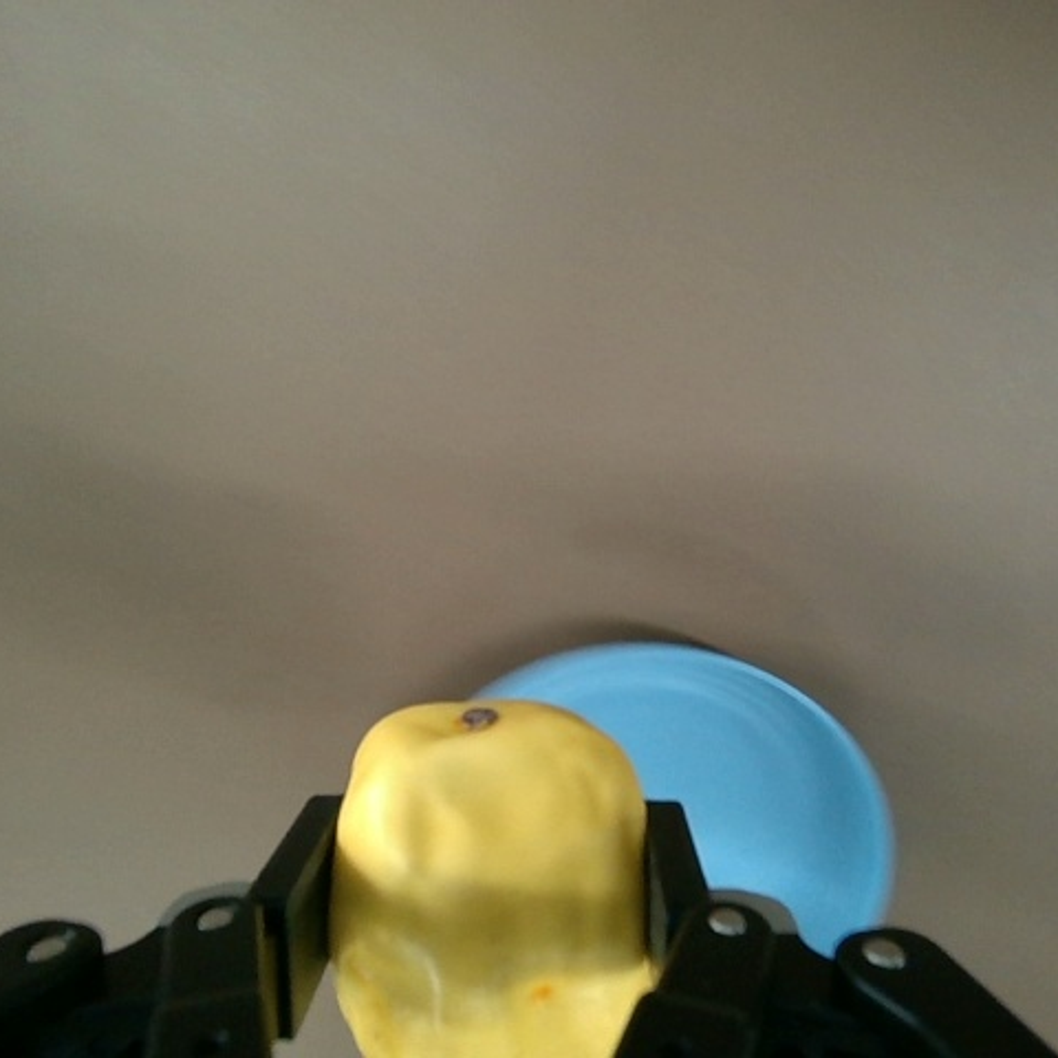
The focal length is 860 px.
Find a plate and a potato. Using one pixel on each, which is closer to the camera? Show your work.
Plate: pixel (781, 772), depth ≈ 34.4 cm
Potato: pixel (486, 860), depth ≈ 12.5 cm
Compare the depths: 12.5 < 34.4
Closer: potato
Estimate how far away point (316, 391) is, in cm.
31.1
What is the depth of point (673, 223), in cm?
29.6
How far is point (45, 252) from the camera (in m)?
0.299
